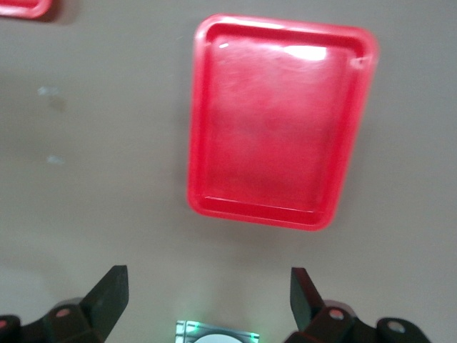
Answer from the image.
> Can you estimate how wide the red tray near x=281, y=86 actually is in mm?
264 mm
